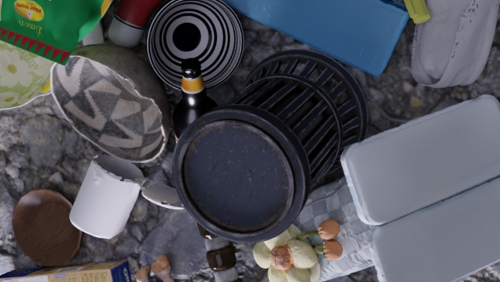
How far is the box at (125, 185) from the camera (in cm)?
97.3
